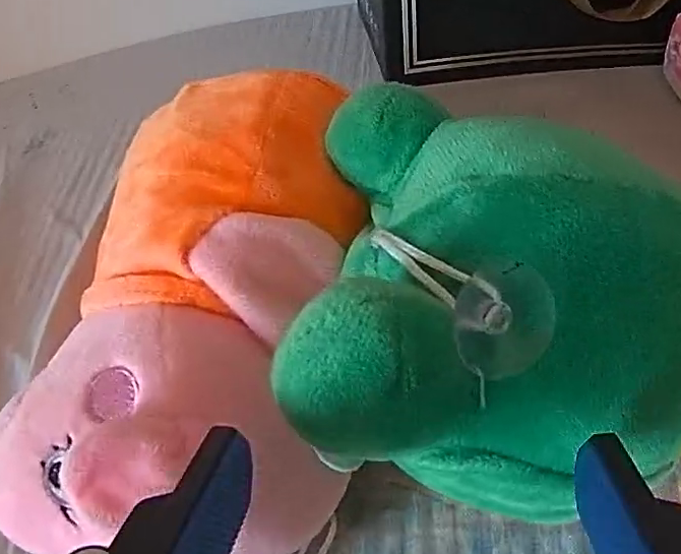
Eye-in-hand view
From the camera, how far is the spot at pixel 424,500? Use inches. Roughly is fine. About 8in
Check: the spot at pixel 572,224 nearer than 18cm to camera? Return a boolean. True
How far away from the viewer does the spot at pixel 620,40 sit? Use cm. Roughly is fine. About 33cm
